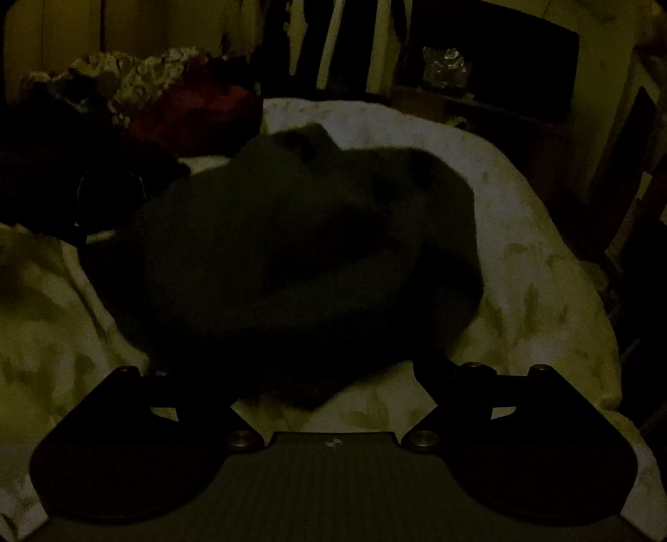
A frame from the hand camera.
Range to the surface at (x=289, y=214)?
A. 12.2 centimeters
B. 5.9 centimeters
C. 25.4 centimeters
-> C.
How do the surface at (x=496, y=358) and the surface at (x=252, y=259) compare, which is closer to the camera?
A. the surface at (x=252, y=259)
B. the surface at (x=496, y=358)
-> B.
What's the z-distance of the surface at (x=564, y=304) from the camera?
A. 52.8 centimeters
B. 28.0 centimeters
C. 188.4 centimeters
D. 99.8 centimeters
-> B.
